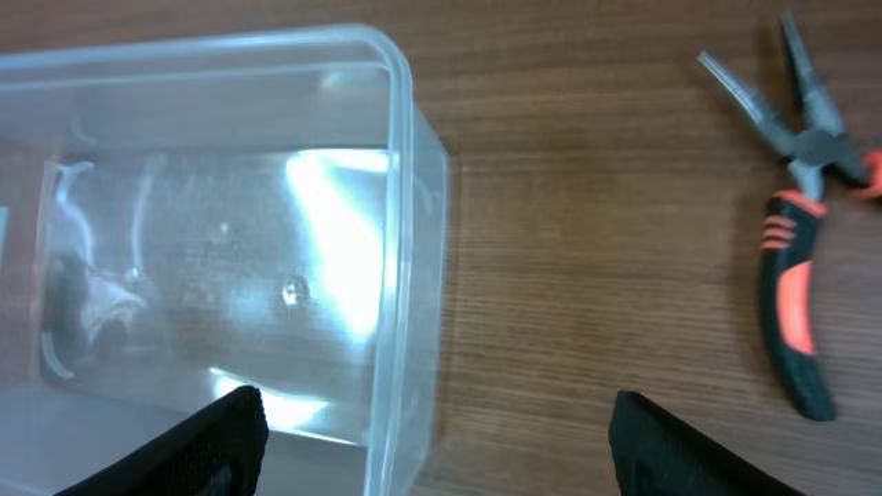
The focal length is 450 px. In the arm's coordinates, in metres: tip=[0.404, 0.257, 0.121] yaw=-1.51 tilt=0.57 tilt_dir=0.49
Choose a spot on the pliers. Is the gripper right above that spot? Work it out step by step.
Pliers: pixel (813, 149)
Where the gripper would land: (506, 337)
Offset right in the image ~ 0.128 m
Offset up in the image ~ 0.083 m
Image right, in the arm's axes = (cos(yaw), sin(yaw)) = (cos(-1.51), sin(-1.51)) = (0.061, -0.998)
Image up, in the arm's axes = (-sin(yaw), cos(yaw)) = (0.998, 0.061)
Move = offset right * image right + offset up * image up = 0.128 * (0.061, -0.998) + 0.083 * (0.998, 0.061) = (0.091, -0.123) m
New position = tip + move = (0.404, 0.257) + (0.091, -0.123) = (0.495, 0.134) m
Distance to move = sqrt(0.091**2 + (-0.123)**2) = 0.153 m
Lined up (within 0.02 m)? 0.153 >= 0.02, so no
